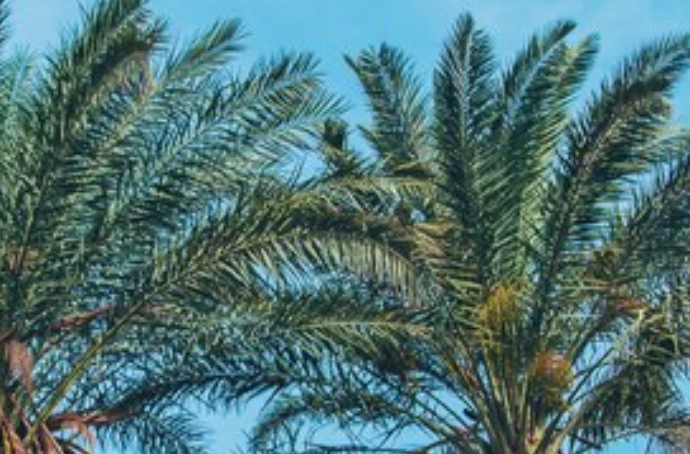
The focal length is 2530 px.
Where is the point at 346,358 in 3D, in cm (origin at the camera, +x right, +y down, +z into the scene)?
(1, 130, 2494)

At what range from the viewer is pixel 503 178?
25.0 metres

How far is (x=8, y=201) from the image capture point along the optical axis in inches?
929

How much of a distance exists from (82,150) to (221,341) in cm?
235

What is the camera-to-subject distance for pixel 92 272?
78.8 feet

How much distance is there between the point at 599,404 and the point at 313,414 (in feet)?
9.71

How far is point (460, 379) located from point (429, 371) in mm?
499

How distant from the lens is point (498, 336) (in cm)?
2449

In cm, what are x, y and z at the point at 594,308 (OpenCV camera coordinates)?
(250, 82, 2551)

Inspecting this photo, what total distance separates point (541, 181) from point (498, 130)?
2.47 feet

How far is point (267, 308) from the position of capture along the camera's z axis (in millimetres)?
23962

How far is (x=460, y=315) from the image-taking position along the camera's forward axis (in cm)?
2469

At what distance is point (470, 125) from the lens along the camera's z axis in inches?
1007

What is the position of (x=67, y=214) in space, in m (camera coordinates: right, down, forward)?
(-2.60, -0.12, 23.63)

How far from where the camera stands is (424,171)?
87.8 ft

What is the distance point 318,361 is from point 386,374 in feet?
2.55

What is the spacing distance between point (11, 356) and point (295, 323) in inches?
108

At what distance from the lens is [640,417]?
25677mm
